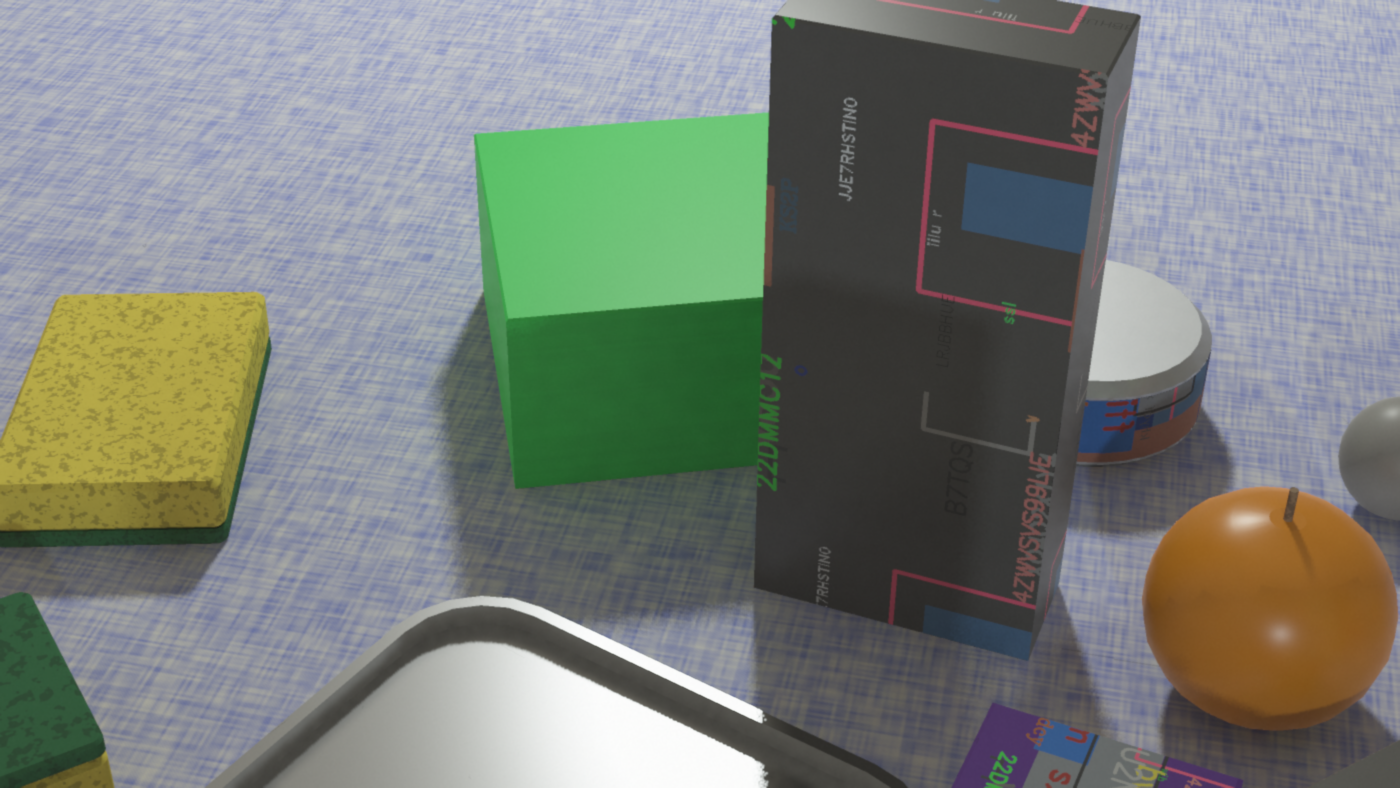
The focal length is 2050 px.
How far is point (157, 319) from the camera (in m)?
0.71
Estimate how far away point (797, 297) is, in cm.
56.4
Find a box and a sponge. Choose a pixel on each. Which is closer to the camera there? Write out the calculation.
Box: at (933, 302), depth ≈ 54.8 cm
Sponge: at (134, 420), depth ≈ 65.8 cm
Compare the depths: 54.8 < 65.8
Answer: box
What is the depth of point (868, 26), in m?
0.52
